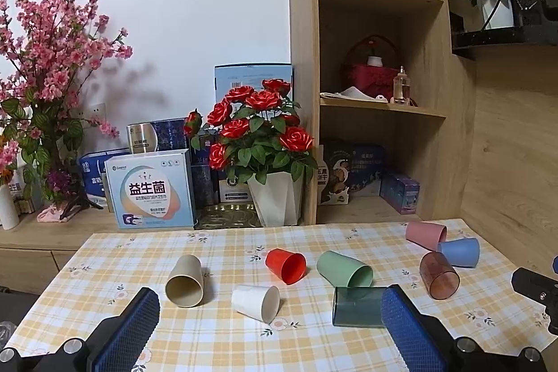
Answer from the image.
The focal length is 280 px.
1. Guess how far the beige cup near (184, 286) is from the lens.
Approx. 20 inches.
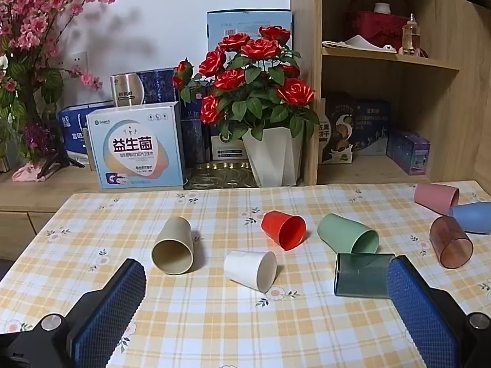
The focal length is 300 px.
2. Guess how far the white cup near (254, 270) is from the lens.
Approx. 16 inches.
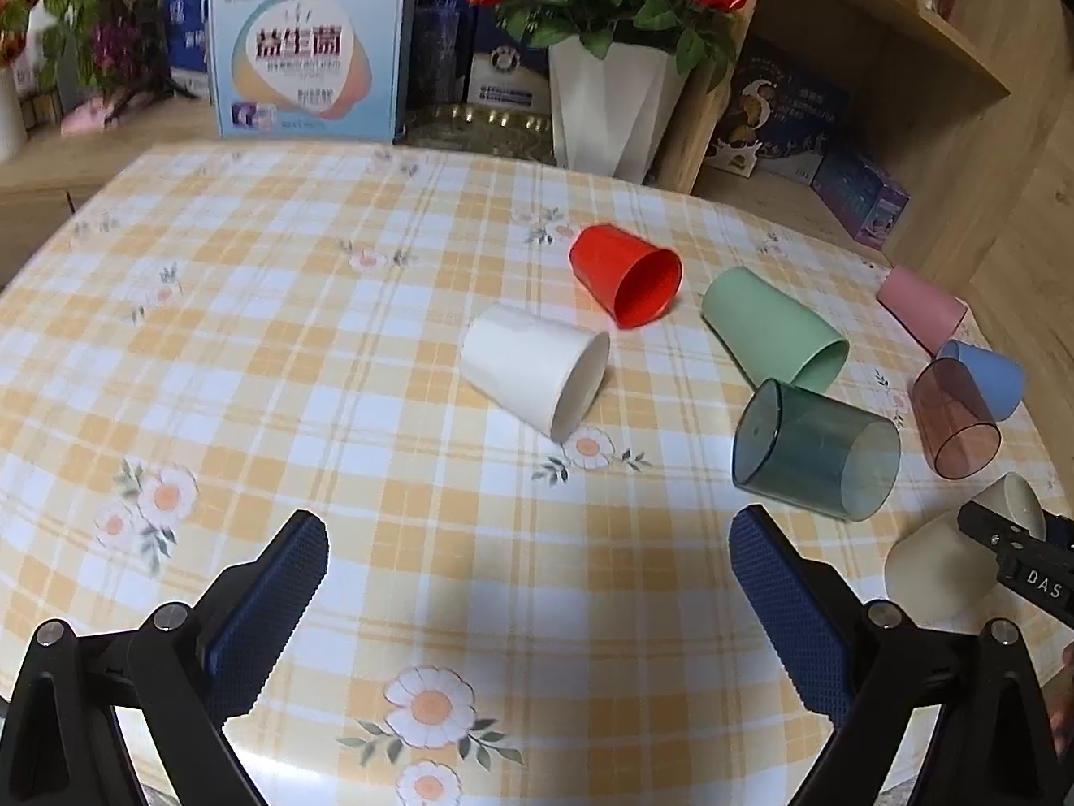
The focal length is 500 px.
3. Guess how far the light-blue box near (309, 49) is from the lens.
Approx. 19 inches.
